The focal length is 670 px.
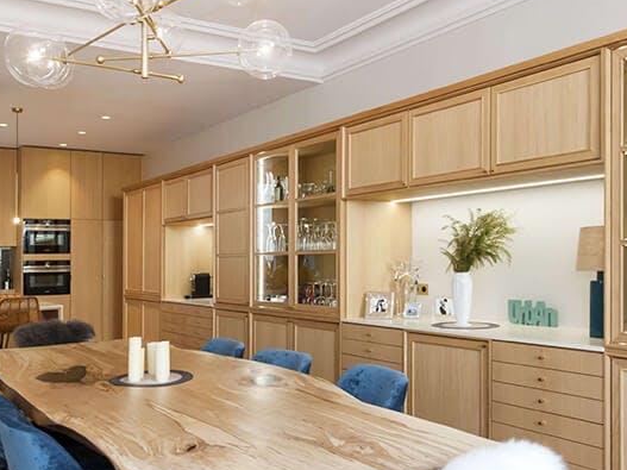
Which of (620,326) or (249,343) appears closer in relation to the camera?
(620,326)

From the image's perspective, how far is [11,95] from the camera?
564 cm

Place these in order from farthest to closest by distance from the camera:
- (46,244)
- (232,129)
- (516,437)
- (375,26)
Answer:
1. (46,244)
2. (232,129)
3. (375,26)
4. (516,437)

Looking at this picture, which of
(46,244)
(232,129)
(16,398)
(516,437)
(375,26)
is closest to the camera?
(16,398)

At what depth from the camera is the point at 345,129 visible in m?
4.45

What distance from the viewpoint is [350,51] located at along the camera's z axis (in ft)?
16.0

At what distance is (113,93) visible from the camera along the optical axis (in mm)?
5543

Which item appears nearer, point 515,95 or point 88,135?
point 515,95

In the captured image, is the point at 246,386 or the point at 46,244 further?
the point at 46,244

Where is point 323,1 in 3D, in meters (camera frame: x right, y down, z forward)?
(0.05, -1.39, 4.14)

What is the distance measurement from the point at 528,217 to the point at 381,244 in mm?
1033

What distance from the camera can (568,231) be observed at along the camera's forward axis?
11.9 feet

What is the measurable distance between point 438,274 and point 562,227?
3.05 feet

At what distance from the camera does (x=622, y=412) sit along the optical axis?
2.77 m

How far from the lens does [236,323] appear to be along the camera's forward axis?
214 inches

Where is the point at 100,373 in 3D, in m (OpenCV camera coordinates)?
(-0.95, 0.62, 2.93)

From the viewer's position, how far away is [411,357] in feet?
12.4

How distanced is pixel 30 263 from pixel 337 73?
481 centimetres

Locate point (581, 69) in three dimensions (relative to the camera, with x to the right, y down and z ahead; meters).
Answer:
(1.16, -0.72, 3.08)

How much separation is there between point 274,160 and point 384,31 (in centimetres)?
126

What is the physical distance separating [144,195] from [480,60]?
172 inches

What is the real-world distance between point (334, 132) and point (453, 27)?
0.96 meters

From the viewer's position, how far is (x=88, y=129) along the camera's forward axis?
713 cm
